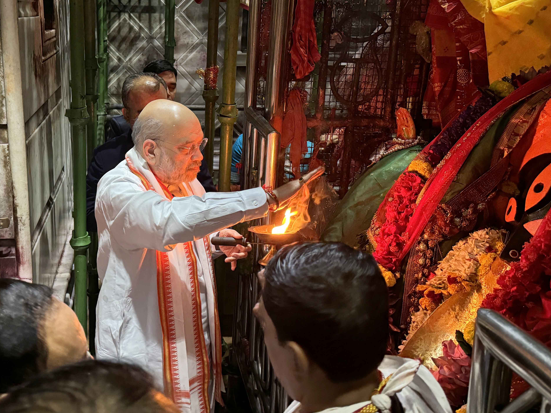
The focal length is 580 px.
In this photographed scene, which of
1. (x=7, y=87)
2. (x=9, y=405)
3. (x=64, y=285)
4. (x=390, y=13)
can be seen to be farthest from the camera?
(x=64, y=285)

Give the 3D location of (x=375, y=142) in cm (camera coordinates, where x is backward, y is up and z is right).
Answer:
(-346, 38, 59)

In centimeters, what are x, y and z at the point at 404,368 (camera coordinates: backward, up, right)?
(-120, -33, 26)

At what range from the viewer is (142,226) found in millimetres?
2228

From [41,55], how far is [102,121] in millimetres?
2981

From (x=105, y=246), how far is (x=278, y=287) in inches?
61.7

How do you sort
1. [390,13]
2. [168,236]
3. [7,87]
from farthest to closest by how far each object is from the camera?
[390,13] → [7,87] → [168,236]

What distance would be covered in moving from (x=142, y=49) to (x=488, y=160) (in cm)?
548

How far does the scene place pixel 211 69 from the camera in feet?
12.8

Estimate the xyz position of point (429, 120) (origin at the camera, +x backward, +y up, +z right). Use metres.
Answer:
(-3.36, 0.49, 0.88)

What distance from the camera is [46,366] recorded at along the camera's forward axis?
1105 mm

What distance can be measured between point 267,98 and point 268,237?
888mm

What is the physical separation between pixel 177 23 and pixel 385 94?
4.31 meters

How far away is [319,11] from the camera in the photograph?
3247 millimetres

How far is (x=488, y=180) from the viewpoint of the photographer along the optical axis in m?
2.42

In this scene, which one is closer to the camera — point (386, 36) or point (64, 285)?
point (386, 36)

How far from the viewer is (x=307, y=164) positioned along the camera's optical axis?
3.39 meters

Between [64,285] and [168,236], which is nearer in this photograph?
[168,236]

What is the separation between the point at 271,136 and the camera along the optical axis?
273 cm

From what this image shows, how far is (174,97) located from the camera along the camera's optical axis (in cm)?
521

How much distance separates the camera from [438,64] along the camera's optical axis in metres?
3.06

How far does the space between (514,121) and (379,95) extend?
45.1 inches

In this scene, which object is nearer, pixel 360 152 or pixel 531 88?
pixel 531 88
